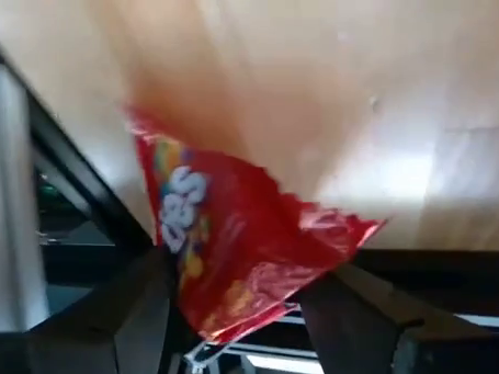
Seen from the wrist camera, the red candy packet @ (257,241) is offset from the fingertips by 3 mm right.
Aiming the end effector at the red candy packet @ (257,241) requires, in the camera image, a move up.
